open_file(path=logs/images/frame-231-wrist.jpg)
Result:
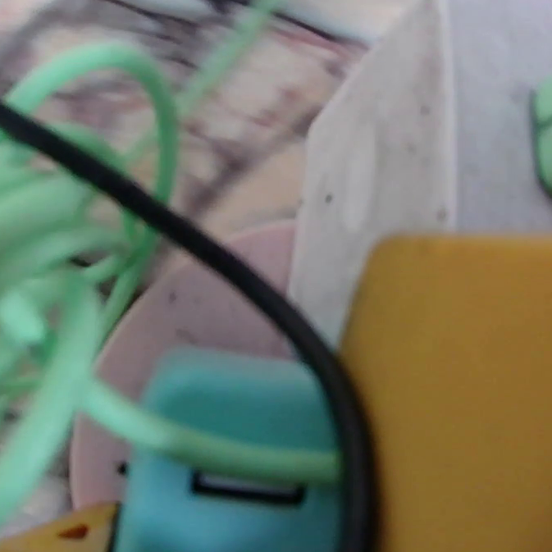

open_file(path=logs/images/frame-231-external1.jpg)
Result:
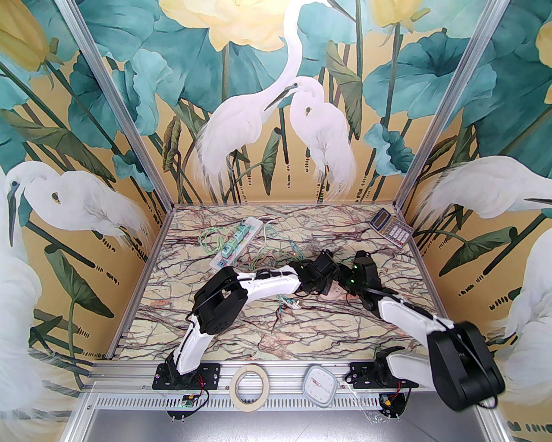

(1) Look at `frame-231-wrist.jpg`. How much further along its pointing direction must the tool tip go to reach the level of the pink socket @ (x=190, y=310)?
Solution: approximately 1.2 in
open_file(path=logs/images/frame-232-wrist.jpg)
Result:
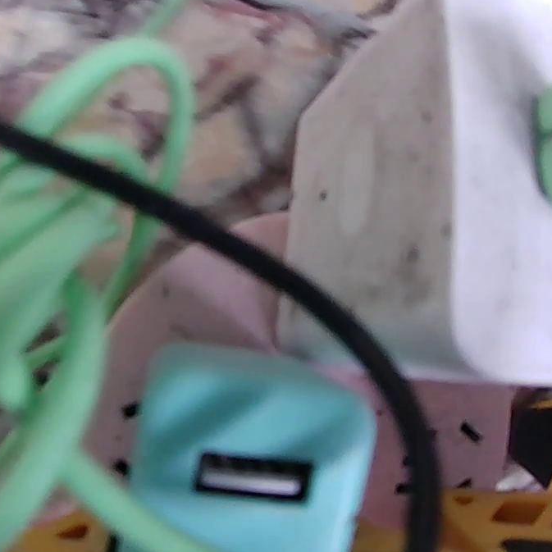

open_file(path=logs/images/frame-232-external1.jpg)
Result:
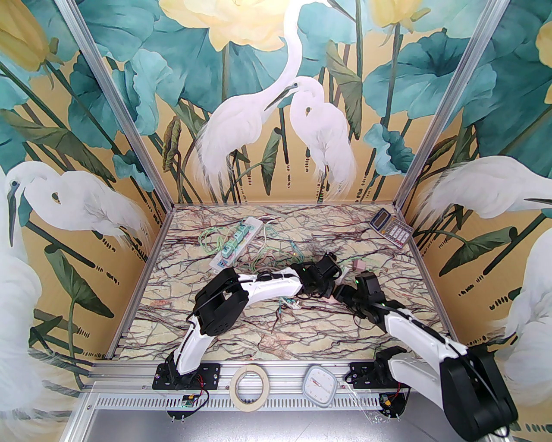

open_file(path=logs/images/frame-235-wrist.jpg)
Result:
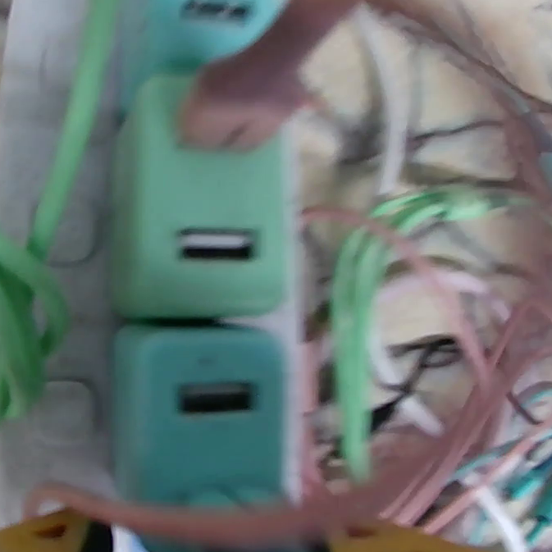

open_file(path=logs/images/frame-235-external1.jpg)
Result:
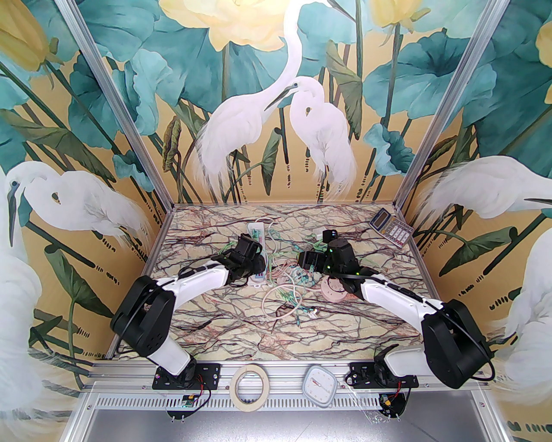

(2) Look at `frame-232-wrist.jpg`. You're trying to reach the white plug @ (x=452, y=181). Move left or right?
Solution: right
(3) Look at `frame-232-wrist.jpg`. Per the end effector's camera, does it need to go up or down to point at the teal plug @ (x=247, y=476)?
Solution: up
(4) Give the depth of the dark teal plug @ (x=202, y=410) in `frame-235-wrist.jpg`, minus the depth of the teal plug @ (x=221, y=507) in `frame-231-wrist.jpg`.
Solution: 1.3 in
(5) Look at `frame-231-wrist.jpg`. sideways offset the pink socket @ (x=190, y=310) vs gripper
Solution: right 0.1 in
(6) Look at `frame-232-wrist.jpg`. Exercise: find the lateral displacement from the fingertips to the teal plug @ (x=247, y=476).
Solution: right 0.3 in
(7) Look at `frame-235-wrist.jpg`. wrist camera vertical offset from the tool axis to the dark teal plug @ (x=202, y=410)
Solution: up 0.8 in
